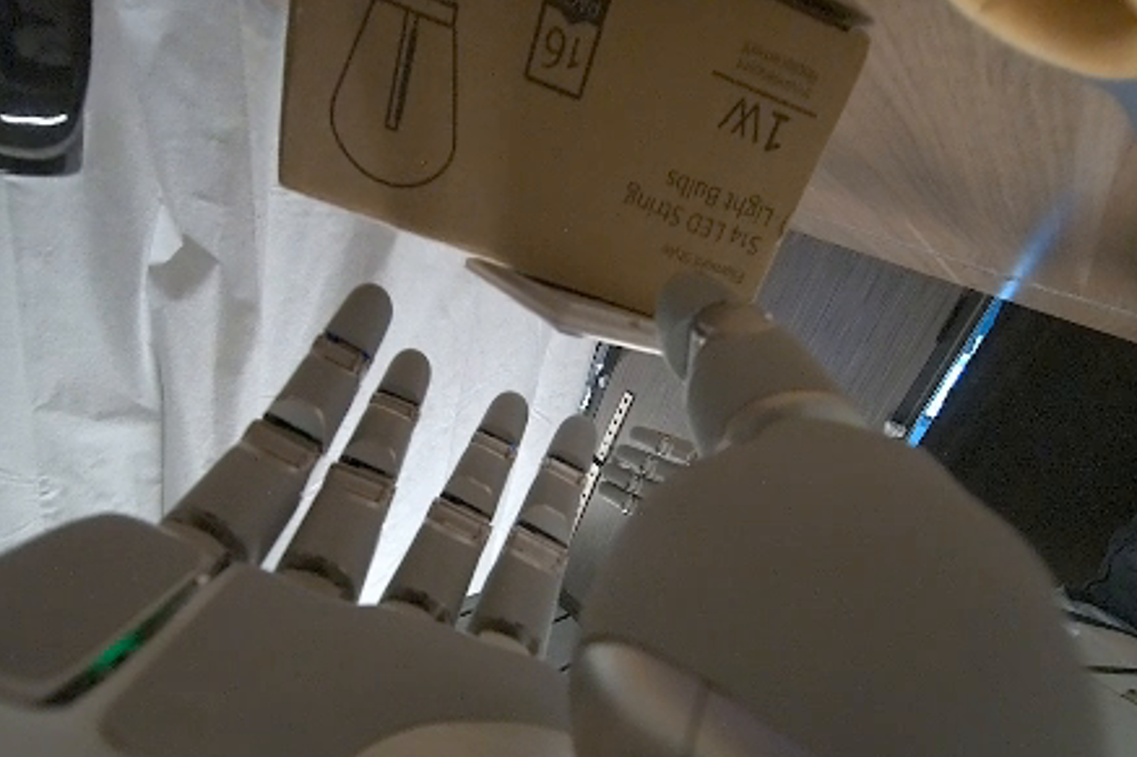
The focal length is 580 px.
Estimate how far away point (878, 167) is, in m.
0.30
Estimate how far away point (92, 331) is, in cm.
58.7
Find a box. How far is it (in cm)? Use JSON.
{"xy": [578, 128], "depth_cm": 16.2}
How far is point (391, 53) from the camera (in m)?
0.15
